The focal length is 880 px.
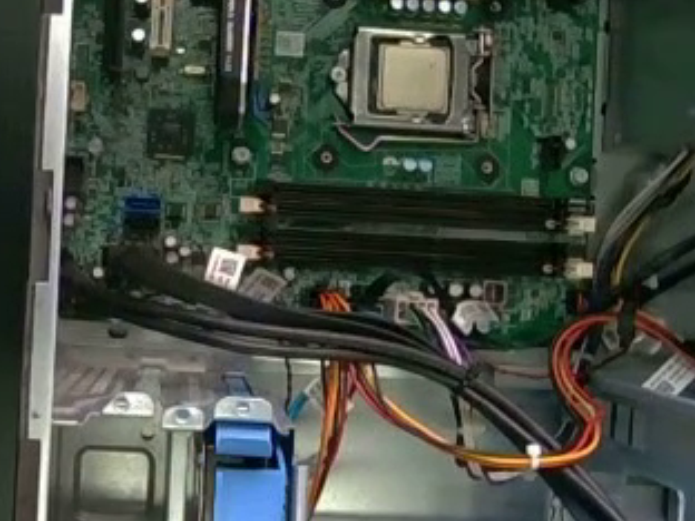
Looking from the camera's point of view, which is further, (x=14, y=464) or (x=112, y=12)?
(x=112, y=12)

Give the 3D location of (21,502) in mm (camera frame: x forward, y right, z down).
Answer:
(234, -91, 67)

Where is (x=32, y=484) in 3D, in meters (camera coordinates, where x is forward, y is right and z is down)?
(0.236, -0.088, 0.063)

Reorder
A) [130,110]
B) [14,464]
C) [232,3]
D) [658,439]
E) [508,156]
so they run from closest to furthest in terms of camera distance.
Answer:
[14,464] < [232,3] < [658,439] < [130,110] < [508,156]

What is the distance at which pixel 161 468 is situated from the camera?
405 mm

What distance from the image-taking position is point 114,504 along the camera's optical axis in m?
0.40

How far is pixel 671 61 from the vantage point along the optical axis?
0.39 m

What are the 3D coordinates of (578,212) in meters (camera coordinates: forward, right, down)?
(0.419, 0.103, -0.022)

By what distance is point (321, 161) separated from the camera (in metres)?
0.41

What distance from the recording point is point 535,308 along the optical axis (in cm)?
42.5

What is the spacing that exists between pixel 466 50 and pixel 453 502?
0.21 m

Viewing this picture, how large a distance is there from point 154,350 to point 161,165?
0.09m

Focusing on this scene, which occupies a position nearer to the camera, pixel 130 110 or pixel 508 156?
pixel 130 110

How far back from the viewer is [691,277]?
45.0 centimetres

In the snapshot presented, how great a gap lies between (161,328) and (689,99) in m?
0.23

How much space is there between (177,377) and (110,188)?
0.312 feet

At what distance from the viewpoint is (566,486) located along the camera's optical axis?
0.34 m

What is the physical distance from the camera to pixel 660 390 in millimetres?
360

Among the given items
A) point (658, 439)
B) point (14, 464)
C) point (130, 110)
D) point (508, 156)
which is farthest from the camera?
point (508, 156)

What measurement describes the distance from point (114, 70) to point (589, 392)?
0.25 m

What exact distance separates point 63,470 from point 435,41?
0.863ft

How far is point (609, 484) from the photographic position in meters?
0.39

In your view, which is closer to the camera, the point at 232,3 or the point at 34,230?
the point at 34,230
